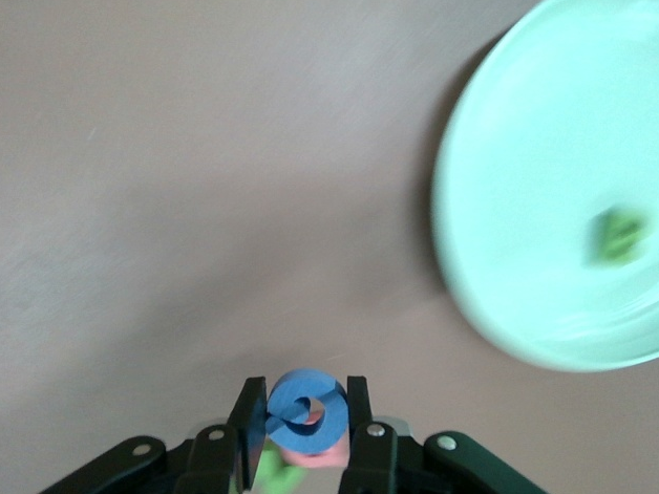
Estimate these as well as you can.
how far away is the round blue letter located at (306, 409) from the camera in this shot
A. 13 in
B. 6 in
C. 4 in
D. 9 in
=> B
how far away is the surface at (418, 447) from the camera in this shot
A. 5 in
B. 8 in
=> A
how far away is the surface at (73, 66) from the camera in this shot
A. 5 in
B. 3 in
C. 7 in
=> C
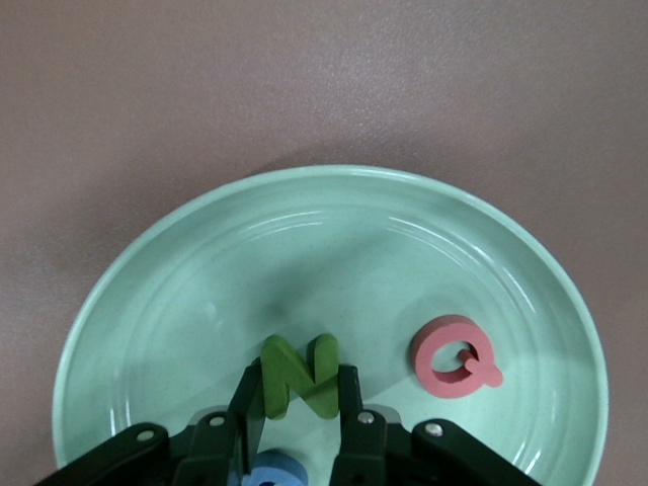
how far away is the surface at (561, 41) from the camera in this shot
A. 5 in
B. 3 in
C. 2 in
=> A
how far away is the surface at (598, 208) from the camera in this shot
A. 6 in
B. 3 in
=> A
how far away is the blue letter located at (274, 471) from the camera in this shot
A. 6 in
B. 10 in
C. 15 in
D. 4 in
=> A
